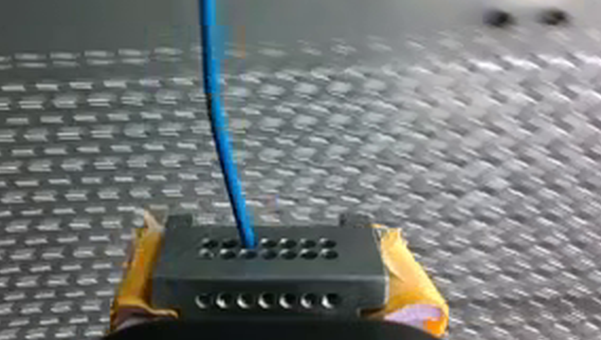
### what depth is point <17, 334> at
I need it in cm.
42.2

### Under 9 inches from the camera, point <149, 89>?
No.

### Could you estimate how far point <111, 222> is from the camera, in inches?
15.6

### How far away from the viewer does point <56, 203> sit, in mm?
391

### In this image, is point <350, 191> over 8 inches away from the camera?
Yes.

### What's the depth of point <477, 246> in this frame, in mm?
413

